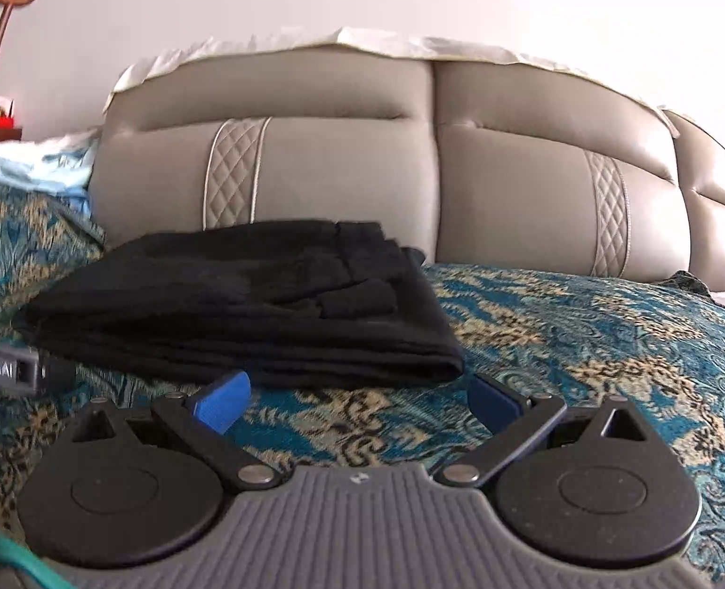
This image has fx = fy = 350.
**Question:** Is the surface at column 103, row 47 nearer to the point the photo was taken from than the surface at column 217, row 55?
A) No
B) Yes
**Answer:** A

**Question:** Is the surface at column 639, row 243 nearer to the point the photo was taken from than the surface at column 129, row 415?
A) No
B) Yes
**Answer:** A

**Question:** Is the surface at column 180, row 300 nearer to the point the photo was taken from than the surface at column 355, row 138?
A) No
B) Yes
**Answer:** B

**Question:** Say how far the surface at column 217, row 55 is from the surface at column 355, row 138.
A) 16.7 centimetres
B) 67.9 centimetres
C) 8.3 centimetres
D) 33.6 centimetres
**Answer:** D

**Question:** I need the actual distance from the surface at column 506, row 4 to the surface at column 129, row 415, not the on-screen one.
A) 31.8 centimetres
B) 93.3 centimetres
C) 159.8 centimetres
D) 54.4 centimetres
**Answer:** B

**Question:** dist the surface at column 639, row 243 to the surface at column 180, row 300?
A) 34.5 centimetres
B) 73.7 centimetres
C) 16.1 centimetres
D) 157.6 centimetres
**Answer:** B

